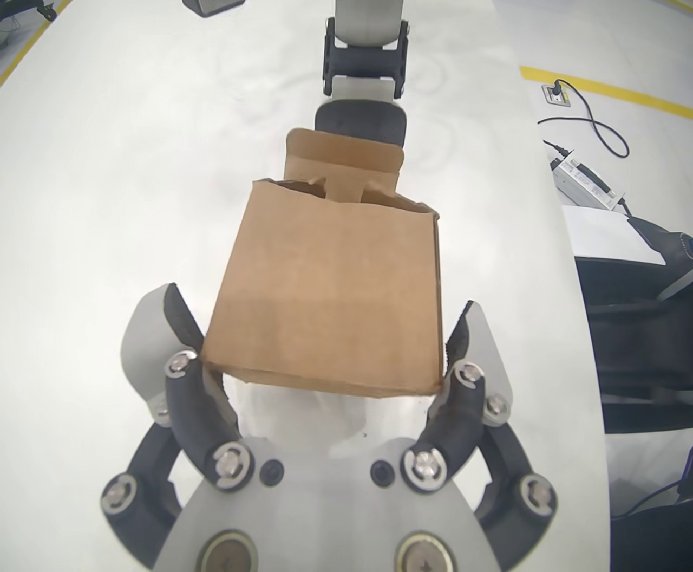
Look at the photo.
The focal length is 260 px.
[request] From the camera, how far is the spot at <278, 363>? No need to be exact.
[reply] 0.08 m
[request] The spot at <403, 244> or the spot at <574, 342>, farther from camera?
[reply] the spot at <574, 342>
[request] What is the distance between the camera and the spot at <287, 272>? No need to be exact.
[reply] 0.09 m
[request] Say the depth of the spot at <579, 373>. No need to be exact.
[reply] 0.18 m
